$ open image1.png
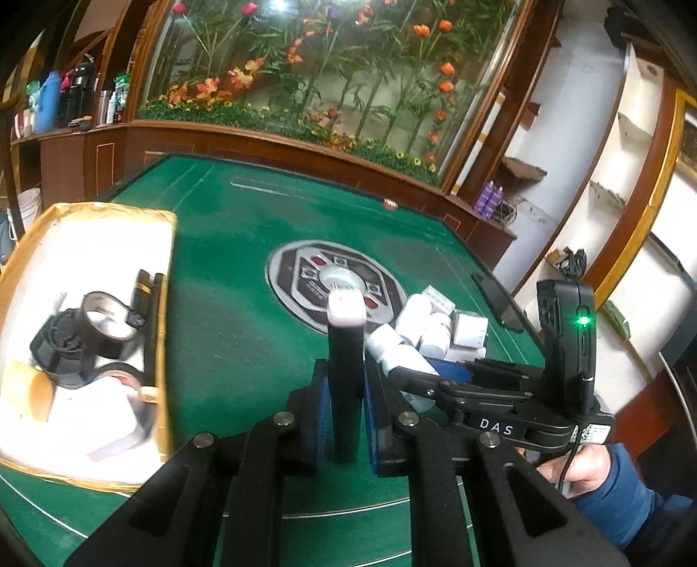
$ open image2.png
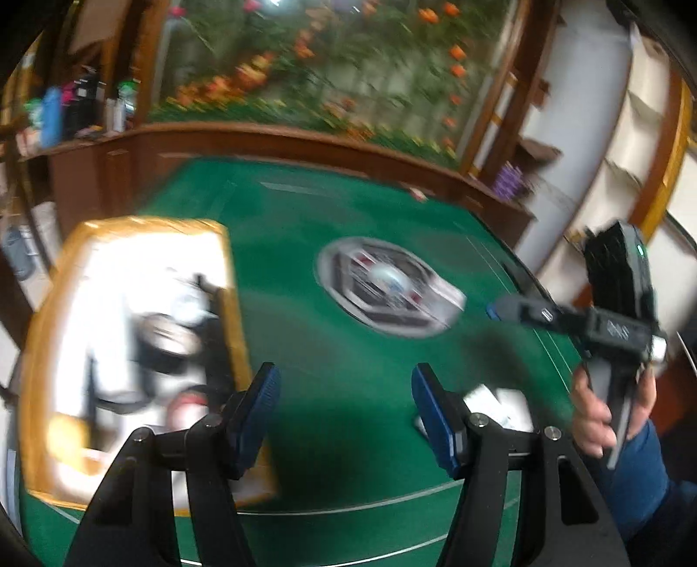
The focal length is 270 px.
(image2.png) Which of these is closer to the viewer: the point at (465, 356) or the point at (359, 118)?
Should be the point at (465, 356).
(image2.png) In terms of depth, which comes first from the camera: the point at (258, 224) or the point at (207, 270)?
That's the point at (207, 270).
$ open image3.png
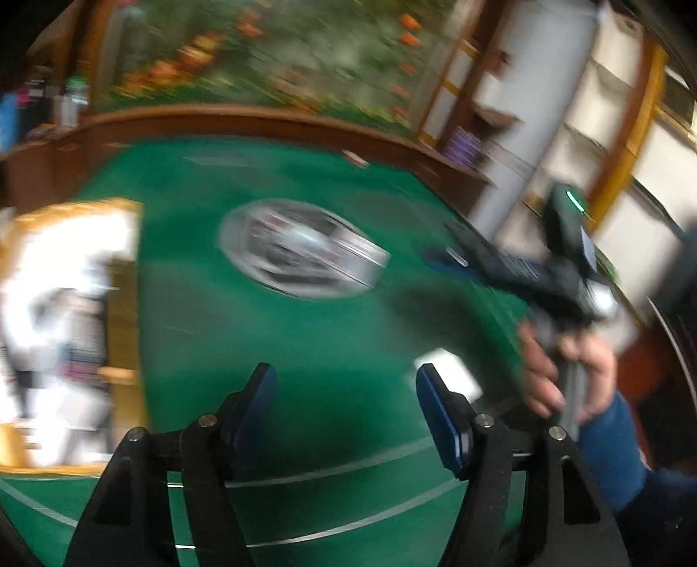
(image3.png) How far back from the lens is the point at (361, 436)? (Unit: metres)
0.181 meters.
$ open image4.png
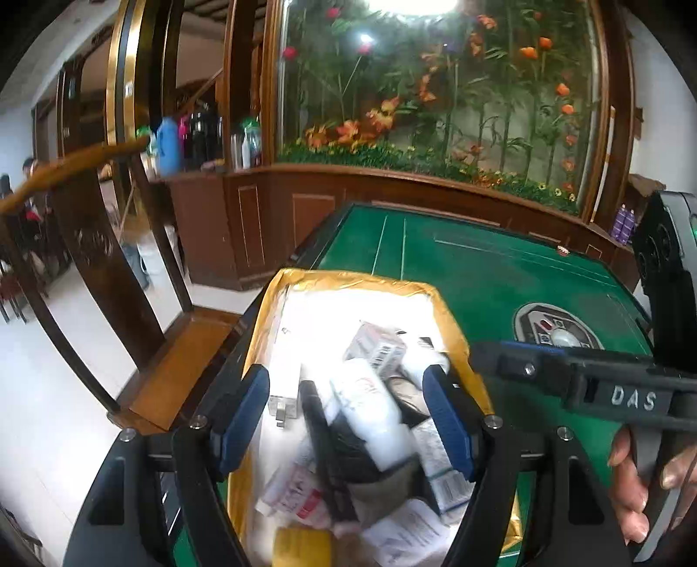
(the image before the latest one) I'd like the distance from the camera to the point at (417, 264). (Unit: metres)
Close to 0.385 meters.
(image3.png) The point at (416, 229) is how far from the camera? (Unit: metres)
Maybe 0.480 meters.
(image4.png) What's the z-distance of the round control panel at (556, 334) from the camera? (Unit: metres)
Around 0.295 meters.
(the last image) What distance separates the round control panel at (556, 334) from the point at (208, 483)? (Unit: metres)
They're about 0.416 meters apart.
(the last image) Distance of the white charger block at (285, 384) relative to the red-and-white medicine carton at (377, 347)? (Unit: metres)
I'd say 0.079 meters.
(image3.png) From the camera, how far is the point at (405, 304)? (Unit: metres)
The point at (405, 304) sits about 0.309 meters away.
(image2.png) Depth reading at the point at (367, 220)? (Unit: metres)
I'd estimate 0.475 meters.
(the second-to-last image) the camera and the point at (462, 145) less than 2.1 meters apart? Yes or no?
yes
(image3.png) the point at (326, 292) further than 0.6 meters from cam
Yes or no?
no
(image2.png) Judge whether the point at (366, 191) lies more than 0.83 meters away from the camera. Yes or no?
no
